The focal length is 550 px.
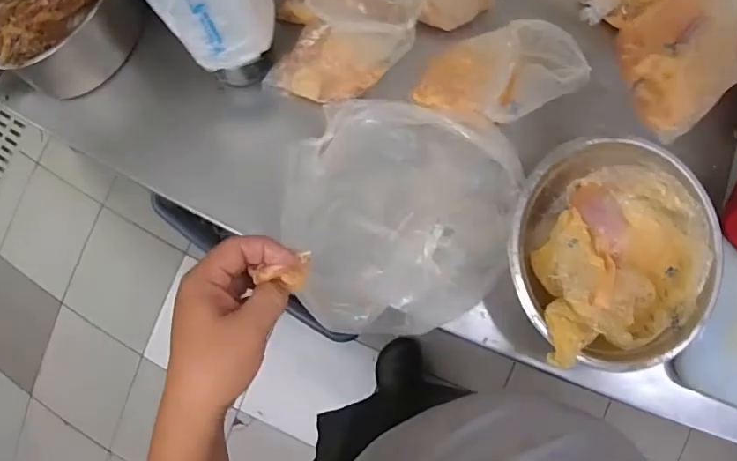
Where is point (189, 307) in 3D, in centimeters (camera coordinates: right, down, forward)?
(-12.1, 5.0, 34.8)

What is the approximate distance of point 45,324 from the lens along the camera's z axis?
1.436 m

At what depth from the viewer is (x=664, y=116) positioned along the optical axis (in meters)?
0.416

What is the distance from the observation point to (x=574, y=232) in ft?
1.635

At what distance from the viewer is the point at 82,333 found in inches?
56.11

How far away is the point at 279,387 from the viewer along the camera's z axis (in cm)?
145.9

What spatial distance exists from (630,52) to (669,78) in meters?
0.042

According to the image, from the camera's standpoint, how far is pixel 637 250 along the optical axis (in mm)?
550

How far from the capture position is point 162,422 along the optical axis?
34.1cm

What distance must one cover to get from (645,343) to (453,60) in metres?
0.344

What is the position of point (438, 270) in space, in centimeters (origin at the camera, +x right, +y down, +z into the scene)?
(6.4, 3.7, 50.1)

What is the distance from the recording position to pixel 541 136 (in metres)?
0.573

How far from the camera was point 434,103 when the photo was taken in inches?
22.01

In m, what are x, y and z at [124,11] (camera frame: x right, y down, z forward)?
(-0.275, -0.231, 0.515)
